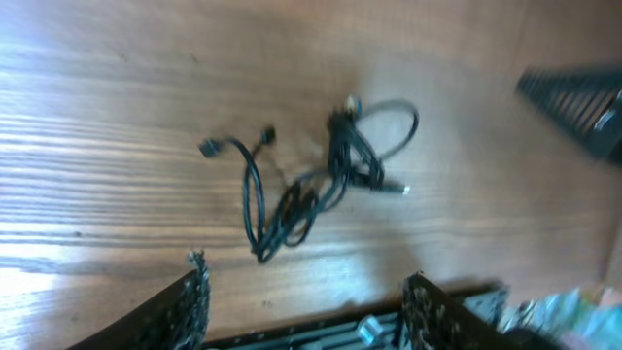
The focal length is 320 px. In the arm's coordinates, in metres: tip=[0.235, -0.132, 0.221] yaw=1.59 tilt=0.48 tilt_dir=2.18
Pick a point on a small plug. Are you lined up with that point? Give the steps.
Small plug: pixel (210, 147)
Where the gripper would land: (213, 165)
Offset right in the picture ≈ -0.003 m
Offset up in the picture ≈ 0.018 m
Picture right, in the arm's axes = (cos(yaw), sin(yaw)) = (cos(1.59), sin(1.59)) = (-0.019, 1.000)
Picture up, in the arm's axes = (-sin(yaw), cos(yaw)) = (-1.000, -0.019)
Move = offset right * picture right + offset up * picture up = -0.003 * (-0.019, 1.000) + 0.018 * (-1.000, -0.019) = (-0.018, -0.003) m
Goal = tip + move = (0.235, -0.132) + (-0.018, -0.003) = (0.217, -0.135) m
Length of the move = sqrt((-0.018)^2 + (-0.003)^2) = 0.018 m
Lined up (within 0.02 m)? 0.018 < 0.02, so yes
